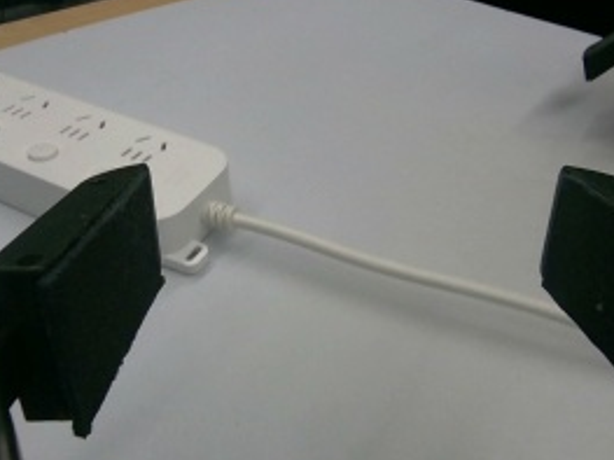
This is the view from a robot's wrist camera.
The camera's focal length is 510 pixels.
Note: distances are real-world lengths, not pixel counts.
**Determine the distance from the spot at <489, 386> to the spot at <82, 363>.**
7.4 inches

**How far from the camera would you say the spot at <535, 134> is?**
15.0 inches

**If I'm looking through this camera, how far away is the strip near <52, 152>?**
10.3 inches

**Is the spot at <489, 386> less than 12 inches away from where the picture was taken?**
yes

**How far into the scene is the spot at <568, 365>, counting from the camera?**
9.0 inches

